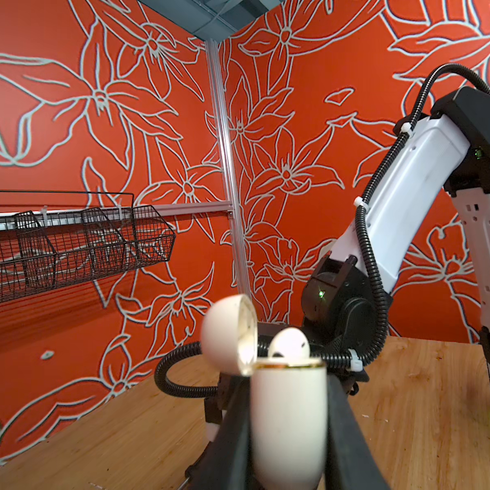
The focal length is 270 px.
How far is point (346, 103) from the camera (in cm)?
77.6
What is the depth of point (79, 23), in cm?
63.0
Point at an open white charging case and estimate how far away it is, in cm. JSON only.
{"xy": [288, 419], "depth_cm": 6.8}
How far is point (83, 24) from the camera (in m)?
0.639
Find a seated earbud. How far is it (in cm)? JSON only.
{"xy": [288, 344], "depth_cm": 7.9}
